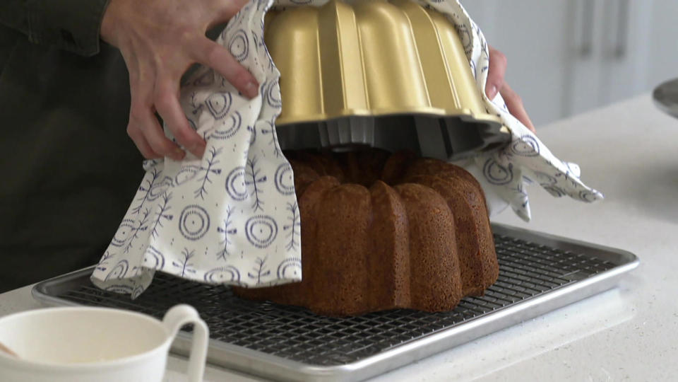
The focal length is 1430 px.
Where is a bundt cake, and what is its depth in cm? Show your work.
Location: (386, 235)
Opposite edges: (234, 288), (490, 231)
Size in the image = √((490 − 234)² + (288 − 231)²) = 262 px
Real size ≈ 24.5 cm
Depth = focal length × real size ÷ size in the image = 1430 × 24.5 ÷ 262 = 133.7 cm
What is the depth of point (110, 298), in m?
1.377
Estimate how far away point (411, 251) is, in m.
1.341
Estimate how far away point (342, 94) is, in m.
1.313
